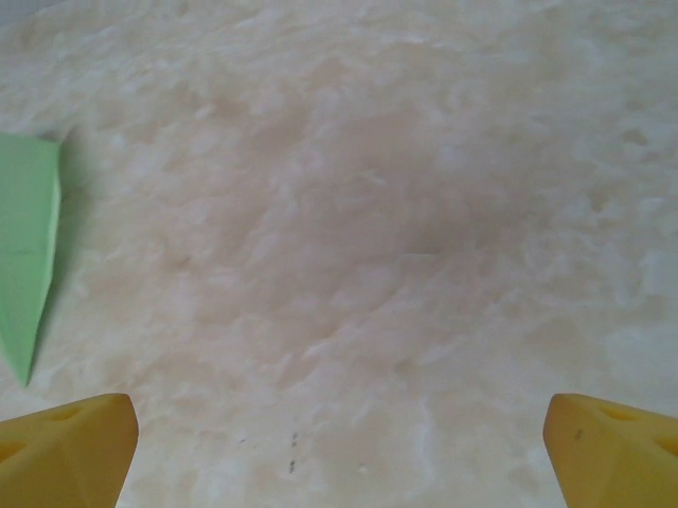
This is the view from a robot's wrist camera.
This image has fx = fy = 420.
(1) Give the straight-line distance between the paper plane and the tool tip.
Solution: 35cm in a straight line.
